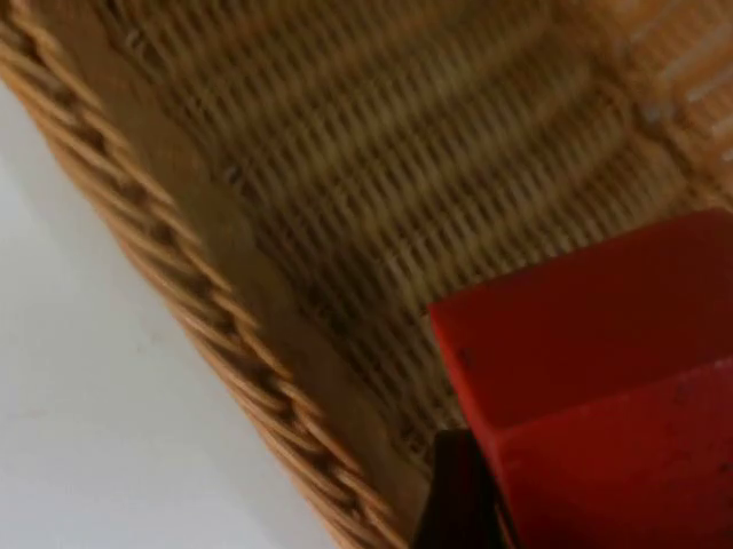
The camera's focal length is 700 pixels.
Query: How far does the camera sit from the red cube near (596, 390), in mm? Leave out the unit.
Result: 89
Query: Give me the range from the camera to the spot at (594, 329). In mm, please. Leave out the unit.
Result: 97
Query: Checking: how far is the spot at (233, 487) from my camera right now, in mm? Leave out the unit.
Result: 204
Query: From the camera, how far is the spot at (359, 63), in mm? Leave out the unit.
Result: 225
Query: For this image, determine the depth of the spot at (231, 223). In mm, please. Leave out the unit.
Result: 197
Query: Where along the depth axis is the spot at (612, 141), counting from the camera, in mm? Leave out the unit.
Result: 234
Query: Quick one: depth of the spot at (265, 248), in mm? Leave out the unit.
Result: 205
Query: What's the camera's distance to the spot at (503, 132), in mm? Leave out the unit.
Result: 228
